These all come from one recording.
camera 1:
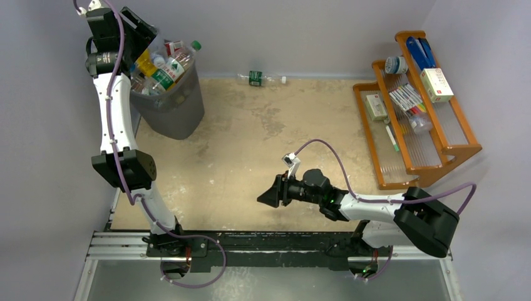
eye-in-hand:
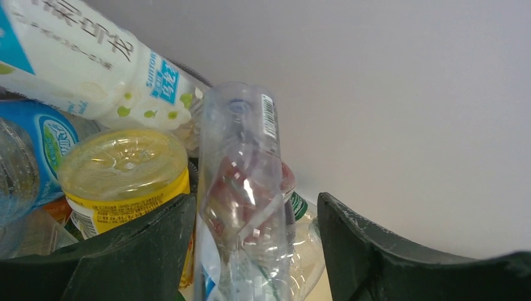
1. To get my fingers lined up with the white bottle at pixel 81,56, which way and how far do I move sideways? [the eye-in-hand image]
Roughly 9.5 centimetres left.
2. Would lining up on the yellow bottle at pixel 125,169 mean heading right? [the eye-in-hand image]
No
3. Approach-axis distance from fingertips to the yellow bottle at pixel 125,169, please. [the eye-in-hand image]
1.0 centimetres more.
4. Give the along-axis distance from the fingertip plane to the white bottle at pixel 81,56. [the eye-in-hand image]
5.5 centimetres or so.
